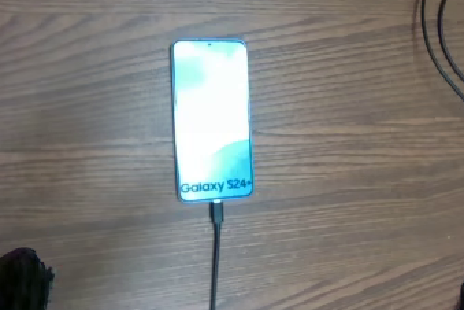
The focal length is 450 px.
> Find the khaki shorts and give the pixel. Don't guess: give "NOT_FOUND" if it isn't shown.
NOT_FOUND
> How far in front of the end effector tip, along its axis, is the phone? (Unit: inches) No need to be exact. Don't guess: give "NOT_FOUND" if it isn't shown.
13 inches
